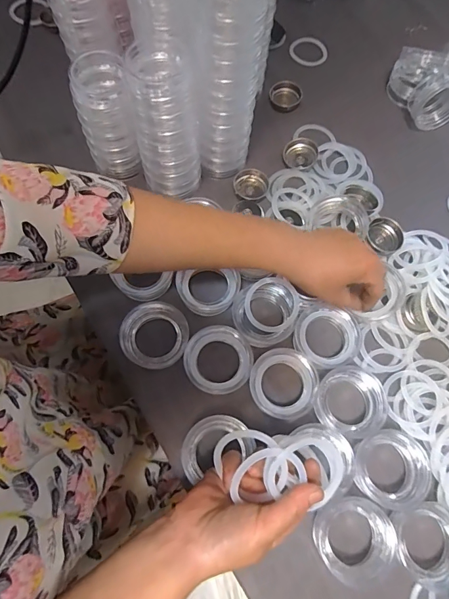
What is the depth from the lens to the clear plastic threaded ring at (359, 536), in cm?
36.0
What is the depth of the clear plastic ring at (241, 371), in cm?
40.1
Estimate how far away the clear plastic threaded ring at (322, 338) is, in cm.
41.3
